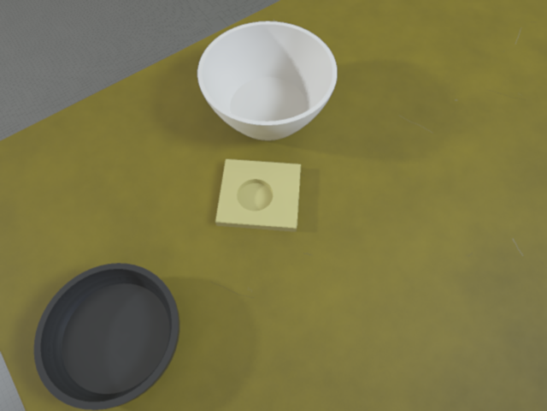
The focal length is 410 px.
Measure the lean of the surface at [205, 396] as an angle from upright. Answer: 90°
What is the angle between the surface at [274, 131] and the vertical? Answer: 20°
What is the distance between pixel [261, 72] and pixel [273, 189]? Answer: 5in
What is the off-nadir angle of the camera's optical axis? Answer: 27°
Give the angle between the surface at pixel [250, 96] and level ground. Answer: 0°
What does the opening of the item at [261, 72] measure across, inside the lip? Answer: 5in
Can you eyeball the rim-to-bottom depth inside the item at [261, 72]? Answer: 2in
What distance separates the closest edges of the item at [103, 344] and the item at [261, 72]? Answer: 5in
